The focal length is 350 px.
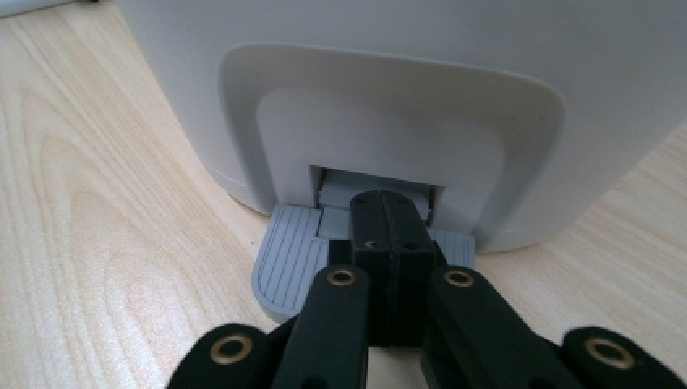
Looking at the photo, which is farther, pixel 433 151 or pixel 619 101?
pixel 433 151

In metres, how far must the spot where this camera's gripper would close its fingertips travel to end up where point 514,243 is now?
0.05

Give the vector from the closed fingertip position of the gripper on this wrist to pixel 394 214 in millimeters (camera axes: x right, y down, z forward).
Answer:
(4, -4, -27)

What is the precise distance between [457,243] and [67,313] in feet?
0.39

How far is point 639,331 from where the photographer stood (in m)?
0.11

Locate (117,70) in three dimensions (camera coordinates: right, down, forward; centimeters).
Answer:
(-12.0, -6.7, 18.7)

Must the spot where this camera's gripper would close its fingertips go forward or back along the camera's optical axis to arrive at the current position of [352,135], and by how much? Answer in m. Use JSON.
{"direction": "back", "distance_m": 0.022}

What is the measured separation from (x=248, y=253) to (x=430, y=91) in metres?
0.08

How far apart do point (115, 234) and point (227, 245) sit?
0.04m

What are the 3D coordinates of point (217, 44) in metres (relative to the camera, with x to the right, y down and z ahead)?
(-0.024, -0.029, 0.068)

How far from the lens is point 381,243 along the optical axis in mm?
76

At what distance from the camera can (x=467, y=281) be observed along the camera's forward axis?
0.231 feet

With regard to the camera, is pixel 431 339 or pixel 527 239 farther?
pixel 527 239

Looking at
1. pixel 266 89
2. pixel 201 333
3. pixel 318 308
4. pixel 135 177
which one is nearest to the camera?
pixel 318 308

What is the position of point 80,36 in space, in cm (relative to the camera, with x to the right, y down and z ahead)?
(-15.5, -9.4, 20.7)

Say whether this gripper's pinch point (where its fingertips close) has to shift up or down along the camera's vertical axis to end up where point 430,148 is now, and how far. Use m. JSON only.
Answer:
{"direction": "up", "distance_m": 0.020}

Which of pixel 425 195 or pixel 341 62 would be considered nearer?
pixel 341 62

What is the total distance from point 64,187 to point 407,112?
0.456 ft

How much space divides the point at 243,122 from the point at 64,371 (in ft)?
0.28

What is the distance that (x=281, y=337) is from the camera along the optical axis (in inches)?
2.48

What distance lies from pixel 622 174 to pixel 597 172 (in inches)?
0.51

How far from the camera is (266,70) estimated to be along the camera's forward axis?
74 mm

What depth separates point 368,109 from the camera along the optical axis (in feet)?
0.27

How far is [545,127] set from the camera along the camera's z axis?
0.231 ft

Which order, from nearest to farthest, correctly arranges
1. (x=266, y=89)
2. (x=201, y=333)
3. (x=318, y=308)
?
(x=318, y=308)
(x=266, y=89)
(x=201, y=333)

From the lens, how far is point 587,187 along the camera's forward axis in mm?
88

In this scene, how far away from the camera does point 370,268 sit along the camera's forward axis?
74 millimetres
